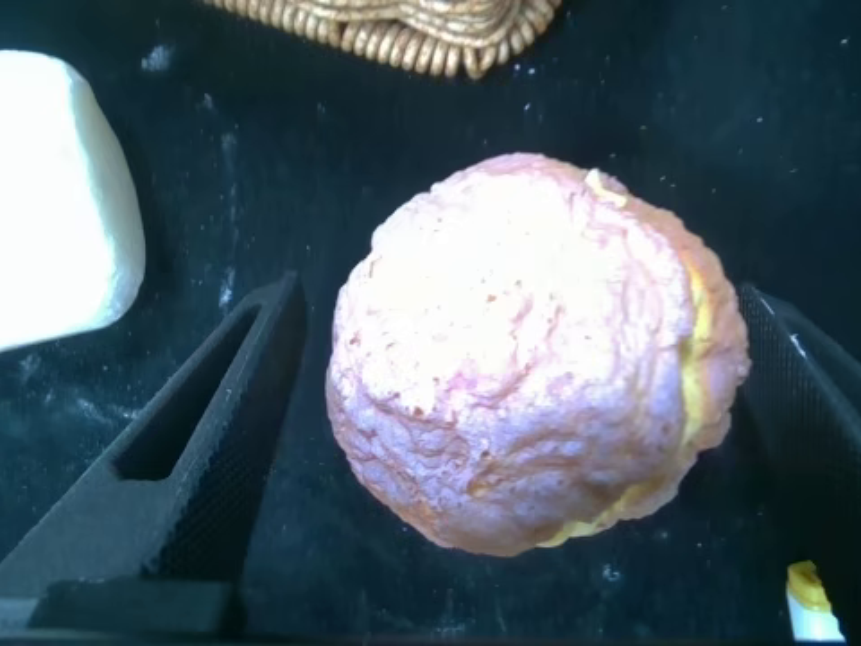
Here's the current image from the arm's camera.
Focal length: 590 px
Does the pink puff bun fit in 30 mm of space side to side?
1: Yes
2: No
=> 2
Depth of the pink puff bun from the viewer?
1: 160 mm
2: 81 mm
3: 317 mm
4: 626 mm
=> 2
